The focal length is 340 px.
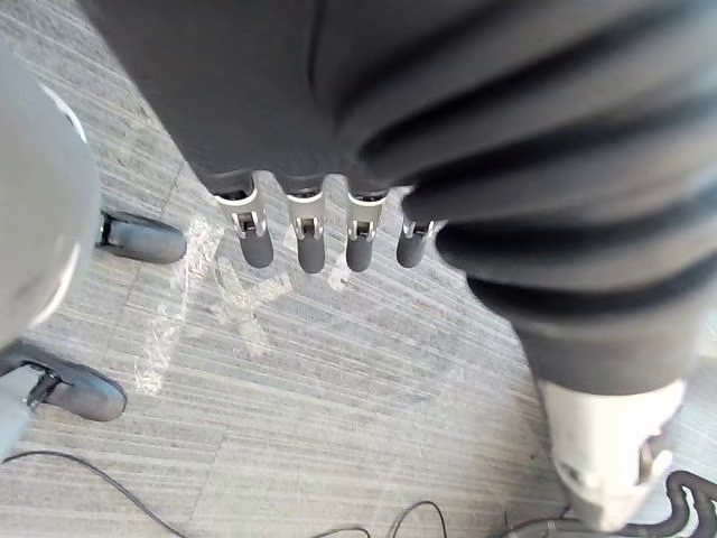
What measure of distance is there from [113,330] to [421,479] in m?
0.921

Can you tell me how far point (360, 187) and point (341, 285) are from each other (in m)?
0.662

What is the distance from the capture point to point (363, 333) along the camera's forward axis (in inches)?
33.09

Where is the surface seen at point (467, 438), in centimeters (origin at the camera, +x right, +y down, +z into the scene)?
(32.0, 52.1, 111.7)

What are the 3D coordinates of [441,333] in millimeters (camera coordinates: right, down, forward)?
(205, 152, 966)

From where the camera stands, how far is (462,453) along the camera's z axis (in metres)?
1.116

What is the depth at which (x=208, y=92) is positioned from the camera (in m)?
0.067

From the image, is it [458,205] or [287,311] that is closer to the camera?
[458,205]

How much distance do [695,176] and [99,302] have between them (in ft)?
2.472

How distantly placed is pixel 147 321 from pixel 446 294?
701 millimetres

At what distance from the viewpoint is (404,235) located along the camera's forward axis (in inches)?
6.83

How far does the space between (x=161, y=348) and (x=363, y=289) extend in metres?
0.430

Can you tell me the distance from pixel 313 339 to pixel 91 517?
52.6 cm

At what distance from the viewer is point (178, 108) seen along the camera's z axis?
0.233 feet

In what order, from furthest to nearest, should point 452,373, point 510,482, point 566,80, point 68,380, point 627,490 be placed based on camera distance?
point 510,482 → point 452,373 → point 68,380 → point 627,490 → point 566,80

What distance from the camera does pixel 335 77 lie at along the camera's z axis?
0.061 m

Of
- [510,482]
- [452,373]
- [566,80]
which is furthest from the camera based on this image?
[510,482]

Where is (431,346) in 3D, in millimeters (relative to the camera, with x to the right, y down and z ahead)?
(174, 189, 956)

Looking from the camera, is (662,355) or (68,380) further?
(68,380)

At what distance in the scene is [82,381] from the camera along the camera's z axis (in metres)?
0.575

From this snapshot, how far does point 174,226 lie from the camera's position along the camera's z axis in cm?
61.8

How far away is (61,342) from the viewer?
575 mm
